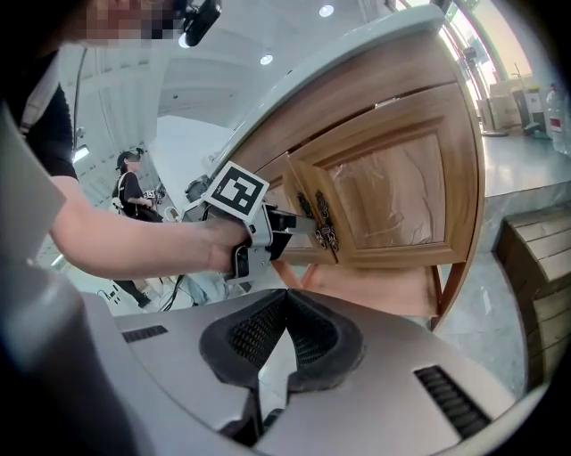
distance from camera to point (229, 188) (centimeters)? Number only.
15.5

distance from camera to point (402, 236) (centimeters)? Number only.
19.4

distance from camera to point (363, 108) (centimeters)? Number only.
13.1

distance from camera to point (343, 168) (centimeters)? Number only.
19.5

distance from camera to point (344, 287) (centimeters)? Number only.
52.6

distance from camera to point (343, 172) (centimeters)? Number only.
19.9

